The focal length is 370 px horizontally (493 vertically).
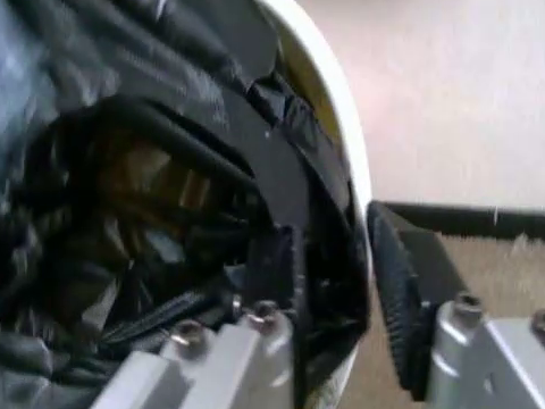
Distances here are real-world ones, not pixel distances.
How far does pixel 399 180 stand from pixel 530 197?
203 mm

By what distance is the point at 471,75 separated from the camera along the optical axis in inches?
18.96

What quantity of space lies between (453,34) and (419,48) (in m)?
0.042

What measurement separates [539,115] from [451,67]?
13.4 cm

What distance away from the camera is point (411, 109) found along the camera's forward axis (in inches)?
21.22

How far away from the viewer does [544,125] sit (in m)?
0.491

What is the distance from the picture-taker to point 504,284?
56.1cm

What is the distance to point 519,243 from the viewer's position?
0.581 m

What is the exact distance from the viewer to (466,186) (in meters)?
0.591

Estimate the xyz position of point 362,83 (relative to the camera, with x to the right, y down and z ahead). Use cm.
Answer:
(13.1, -13.1, 53.7)

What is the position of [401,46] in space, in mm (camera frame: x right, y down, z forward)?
(170, -157, 487)

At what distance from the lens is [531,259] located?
56.3 centimetres

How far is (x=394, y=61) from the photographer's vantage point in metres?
0.503

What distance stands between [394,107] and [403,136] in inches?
1.81

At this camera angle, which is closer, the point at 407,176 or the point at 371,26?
the point at 371,26

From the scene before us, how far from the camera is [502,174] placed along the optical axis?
1.824 feet

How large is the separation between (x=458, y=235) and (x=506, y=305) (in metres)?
0.122

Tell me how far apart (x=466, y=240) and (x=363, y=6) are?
0.354 m

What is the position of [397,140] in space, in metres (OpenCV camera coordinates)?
(0.197, -0.076, 0.578)
